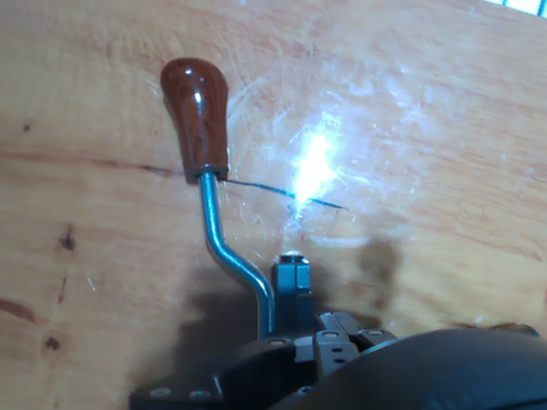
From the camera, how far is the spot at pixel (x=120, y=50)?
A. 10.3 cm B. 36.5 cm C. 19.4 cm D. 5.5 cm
B.

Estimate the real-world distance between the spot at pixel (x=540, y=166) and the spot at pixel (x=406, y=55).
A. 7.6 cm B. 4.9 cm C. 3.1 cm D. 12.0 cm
D.

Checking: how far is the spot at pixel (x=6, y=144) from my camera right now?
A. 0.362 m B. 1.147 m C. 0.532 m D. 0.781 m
A.

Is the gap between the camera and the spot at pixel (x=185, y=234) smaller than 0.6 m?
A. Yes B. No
A.

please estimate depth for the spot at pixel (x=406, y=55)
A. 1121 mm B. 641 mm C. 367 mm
C.

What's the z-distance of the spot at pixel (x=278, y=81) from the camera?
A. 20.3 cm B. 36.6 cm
B.

